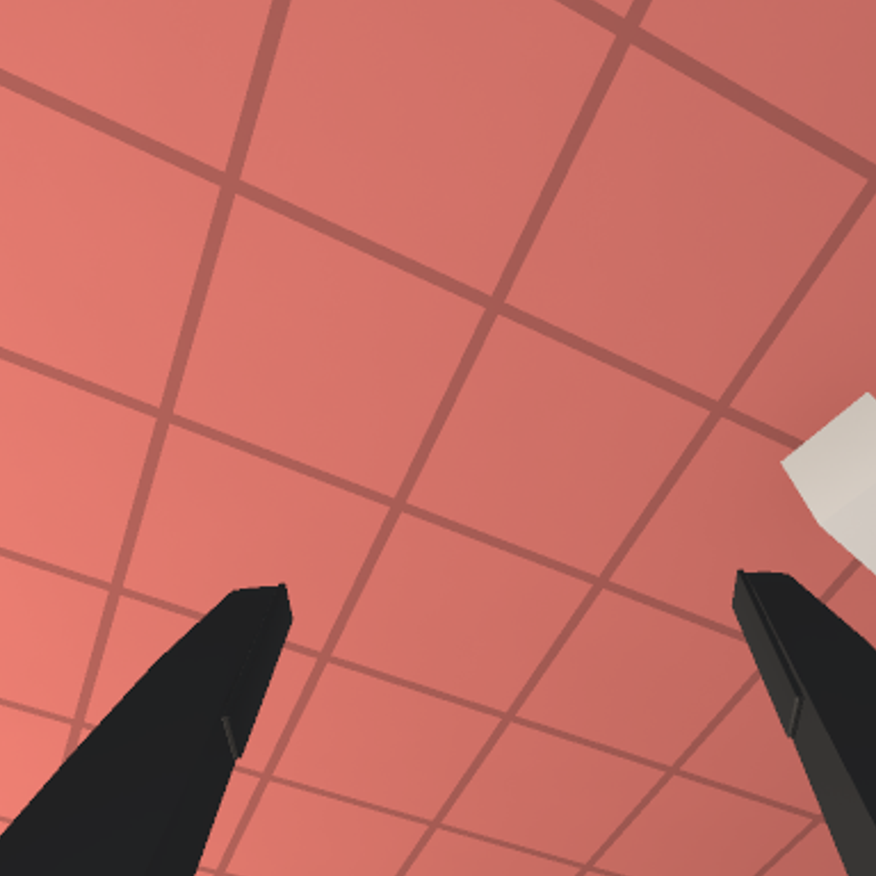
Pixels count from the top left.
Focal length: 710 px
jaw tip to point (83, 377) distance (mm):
114
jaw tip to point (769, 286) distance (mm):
87
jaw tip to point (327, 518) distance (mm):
75
